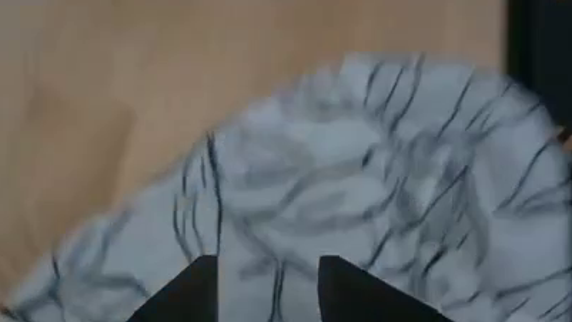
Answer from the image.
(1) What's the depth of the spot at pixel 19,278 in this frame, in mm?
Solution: roughly 152 millimeters
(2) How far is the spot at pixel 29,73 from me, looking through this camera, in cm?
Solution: roughly 18.0 centimeters
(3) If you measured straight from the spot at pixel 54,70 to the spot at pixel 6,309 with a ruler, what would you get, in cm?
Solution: roughly 9.6 centimeters
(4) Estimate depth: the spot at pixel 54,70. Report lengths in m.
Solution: roughly 0.183 meters
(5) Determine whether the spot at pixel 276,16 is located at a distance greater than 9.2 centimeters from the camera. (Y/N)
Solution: Y
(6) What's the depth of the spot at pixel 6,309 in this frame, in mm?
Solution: roughly 143 millimeters
